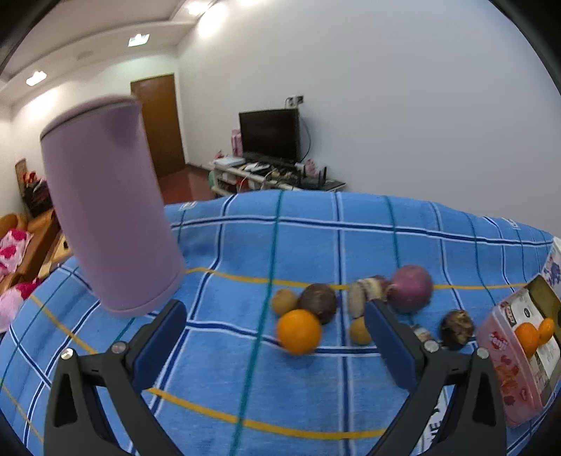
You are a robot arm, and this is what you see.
<question>does the surface at 223,395 sit closer to the lens than the surface at 295,364 does
Yes or no?</question>
<answer>yes</answer>
<question>does the surface at 260,200 sit closer to the lens than the surface at 252,323 does
Yes or no?</question>
<answer>no</answer>
<question>does the surface at 421,101 sit closer to the lens than the surface at 148,202 does
Yes or no?</question>
<answer>no</answer>
